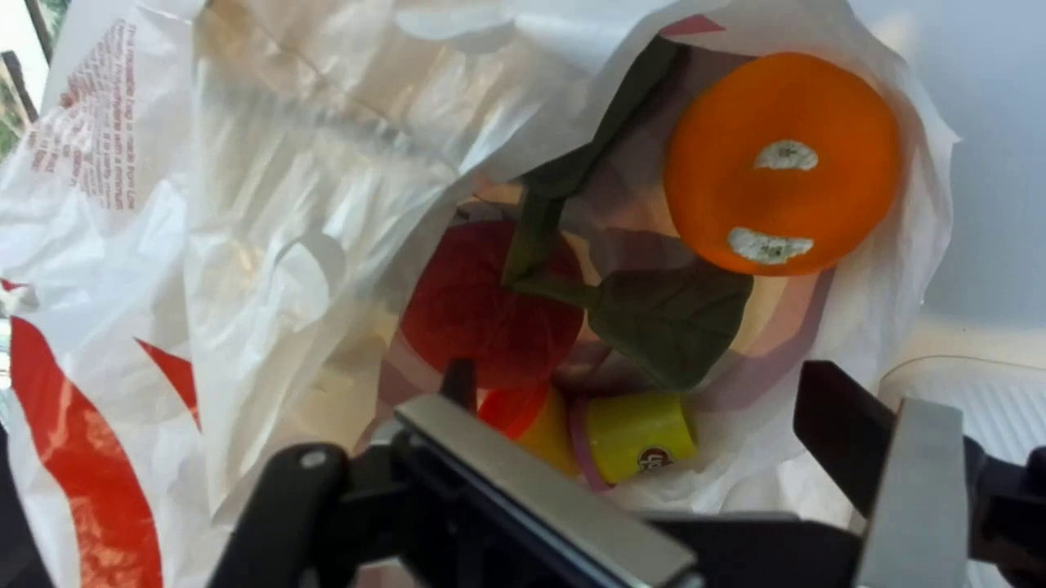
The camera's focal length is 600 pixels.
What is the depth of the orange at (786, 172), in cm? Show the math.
Real size ≈ 7.1 cm
Edge pixels: (702, 94), (860, 241)
Size in the image = √((860 − 702)² + (241 − 94)²) = 216 px
Distance from the camera = focal length × real size ÷ size in the image = 600 × 7.1 ÷ 216 = 19.7 cm
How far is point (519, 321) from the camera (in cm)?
26.8
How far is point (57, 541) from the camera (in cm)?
21.2
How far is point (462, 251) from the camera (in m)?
0.267
